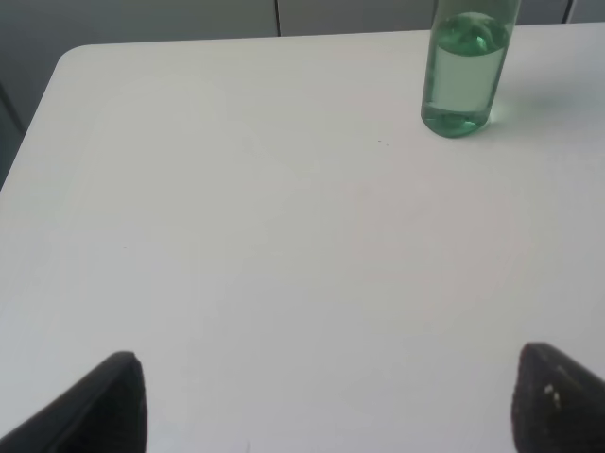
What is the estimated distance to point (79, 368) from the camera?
1.261ft

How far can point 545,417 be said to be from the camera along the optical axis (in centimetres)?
10.7

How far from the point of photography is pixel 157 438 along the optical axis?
0.353m

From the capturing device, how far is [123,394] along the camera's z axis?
110 mm

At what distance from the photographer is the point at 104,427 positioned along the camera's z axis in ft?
0.334

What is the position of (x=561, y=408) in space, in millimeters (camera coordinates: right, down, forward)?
(44, 31, 100)

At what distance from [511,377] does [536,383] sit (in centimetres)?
27.8

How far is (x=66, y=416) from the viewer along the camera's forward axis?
0.309 feet

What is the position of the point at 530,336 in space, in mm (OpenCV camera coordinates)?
(148, 71, 383)

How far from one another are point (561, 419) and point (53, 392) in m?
0.350

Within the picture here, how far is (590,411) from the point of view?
0.302 feet

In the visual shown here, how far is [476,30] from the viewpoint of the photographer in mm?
416

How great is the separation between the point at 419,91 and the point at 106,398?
49.5cm
